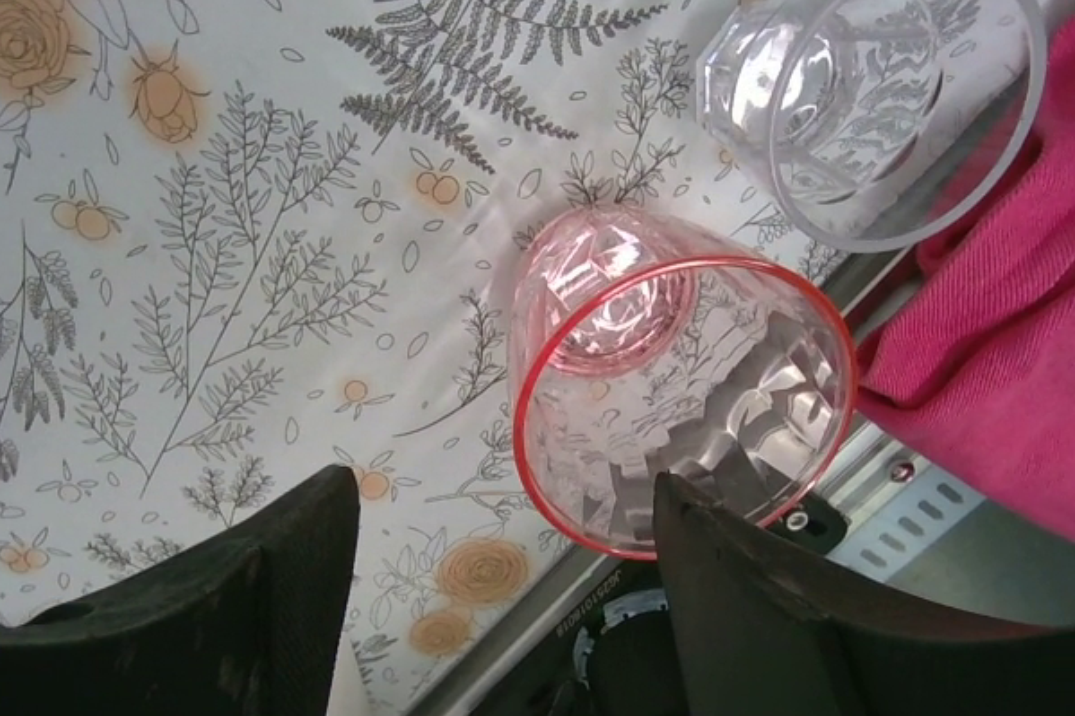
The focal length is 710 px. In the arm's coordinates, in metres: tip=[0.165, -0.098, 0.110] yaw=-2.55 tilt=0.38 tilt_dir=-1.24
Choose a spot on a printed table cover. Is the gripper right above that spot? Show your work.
Printed table cover: at (239, 196)
Where the gripper would land: (475, 303)
Offset right in the image ~ -0.073 m
Offset up in the image ~ 0.039 m
Image right, in the arm's axes = (cos(yaw), sin(yaw)) = (cos(-2.55), sin(-2.55)) = (-0.830, -0.558)
Image up, in the arm's axes = (-sin(yaw), cos(yaw)) = (0.558, -0.830)
Move = offset right * image right + offset up * image up = -0.073 * (-0.830, -0.558) + 0.039 * (0.558, -0.830) = (0.082, 0.008) m
New position = tip + move = (0.165, -0.098) + (0.082, 0.008) = (0.247, -0.090) m
Distance to move = sqrt(0.082**2 + 0.008**2) = 0.082 m
Lined up (within 0.02 m)? 0.082 >= 0.02, so no
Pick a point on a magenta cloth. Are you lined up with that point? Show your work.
Magenta cloth: at (973, 368)
Where the gripper would land: (475, 303)
Offset right in the image ~ 0.162 m
Offset up in the image ~ -0.017 m
Image right, in the arm's axes = (cos(yaw), sin(yaw)) = (cos(-2.55), sin(-2.55)) = (-0.830, -0.558)
Image up, in the arm's axes = (-sin(yaw), cos(yaw)) = (0.558, -0.830)
Move = offset right * image right + offset up * image up = 0.162 * (-0.830, -0.558) + (-0.017) * (0.558, -0.830) = (-0.144, -0.076) m
New position = tip + move = (0.165, -0.098) + (-0.144, -0.076) = (0.021, -0.174) m
Distance to move = sqrt((-0.144)**2 + (-0.076)**2) = 0.163 m
Lined up (within 0.02 m)? 0.163 >= 0.02, so no
